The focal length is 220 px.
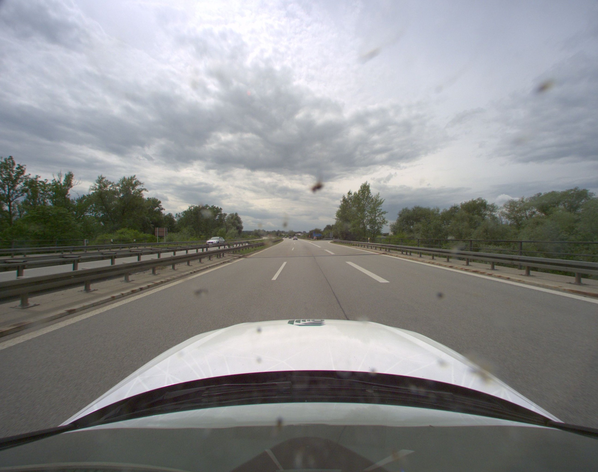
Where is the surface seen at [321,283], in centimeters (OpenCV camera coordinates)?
(60, 159, 738)

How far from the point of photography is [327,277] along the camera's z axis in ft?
27.5

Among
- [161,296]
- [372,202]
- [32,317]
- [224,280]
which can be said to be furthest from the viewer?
[372,202]

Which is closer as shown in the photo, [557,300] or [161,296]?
[557,300]

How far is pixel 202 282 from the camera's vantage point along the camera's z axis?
26.8 feet

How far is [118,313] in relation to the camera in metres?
4.81

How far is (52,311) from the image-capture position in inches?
183

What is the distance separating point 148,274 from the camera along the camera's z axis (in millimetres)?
8777

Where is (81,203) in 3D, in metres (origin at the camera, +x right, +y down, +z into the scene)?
(-52.58, -7.28, 53.14)

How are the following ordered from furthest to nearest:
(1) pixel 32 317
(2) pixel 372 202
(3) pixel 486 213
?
(3) pixel 486 213, (2) pixel 372 202, (1) pixel 32 317

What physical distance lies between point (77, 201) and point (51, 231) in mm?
17516

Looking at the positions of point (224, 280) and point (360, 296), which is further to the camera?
point (224, 280)

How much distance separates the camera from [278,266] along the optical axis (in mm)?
11969

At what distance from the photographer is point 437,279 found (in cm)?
750

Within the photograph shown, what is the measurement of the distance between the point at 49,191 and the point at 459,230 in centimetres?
8859

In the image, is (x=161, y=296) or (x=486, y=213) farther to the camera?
(x=486, y=213)

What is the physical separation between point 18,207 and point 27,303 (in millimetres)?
72640

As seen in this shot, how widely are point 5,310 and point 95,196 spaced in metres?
69.2

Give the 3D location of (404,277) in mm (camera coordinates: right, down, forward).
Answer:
(3622, 1503, 8033)

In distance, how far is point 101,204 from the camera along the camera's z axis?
55636mm

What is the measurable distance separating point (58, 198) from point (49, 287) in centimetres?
6608

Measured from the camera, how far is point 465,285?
6496 mm

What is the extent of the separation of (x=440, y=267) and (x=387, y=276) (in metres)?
3.33
